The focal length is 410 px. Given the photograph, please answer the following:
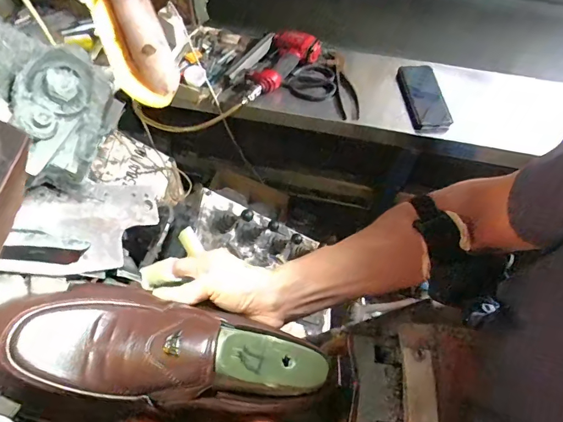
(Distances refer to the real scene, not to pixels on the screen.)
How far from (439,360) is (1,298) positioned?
43.7cm

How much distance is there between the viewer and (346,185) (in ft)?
4.86

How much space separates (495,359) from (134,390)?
0.37 m

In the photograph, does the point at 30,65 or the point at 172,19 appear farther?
the point at 172,19

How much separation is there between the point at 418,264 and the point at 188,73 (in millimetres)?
728

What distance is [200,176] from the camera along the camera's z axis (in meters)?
1.55

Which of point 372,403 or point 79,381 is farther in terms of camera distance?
point 372,403

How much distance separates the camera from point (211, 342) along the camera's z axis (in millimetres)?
327

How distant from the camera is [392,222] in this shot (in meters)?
0.45

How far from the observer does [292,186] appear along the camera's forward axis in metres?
1.65

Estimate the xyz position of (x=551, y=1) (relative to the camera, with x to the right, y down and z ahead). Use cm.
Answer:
(73.1, -56.6, 110.9)

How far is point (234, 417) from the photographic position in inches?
13.77

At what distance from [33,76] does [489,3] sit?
4.126 ft

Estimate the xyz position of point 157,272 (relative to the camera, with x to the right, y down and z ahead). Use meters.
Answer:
(-0.144, 0.072, 0.477)

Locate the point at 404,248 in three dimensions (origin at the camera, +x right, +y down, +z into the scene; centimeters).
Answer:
(13.3, 4.0, 44.3)

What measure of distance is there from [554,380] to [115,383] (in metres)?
0.41

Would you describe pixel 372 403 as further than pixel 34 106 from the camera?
Yes

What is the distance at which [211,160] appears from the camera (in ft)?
5.00

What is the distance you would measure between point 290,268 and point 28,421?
25.6 centimetres

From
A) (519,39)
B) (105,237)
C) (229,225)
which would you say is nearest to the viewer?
(105,237)

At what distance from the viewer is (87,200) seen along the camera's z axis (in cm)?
41.2

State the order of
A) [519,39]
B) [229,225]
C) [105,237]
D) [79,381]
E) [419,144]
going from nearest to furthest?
[79,381] < [105,237] < [229,225] < [419,144] < [519,39]

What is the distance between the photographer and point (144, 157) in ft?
3.35
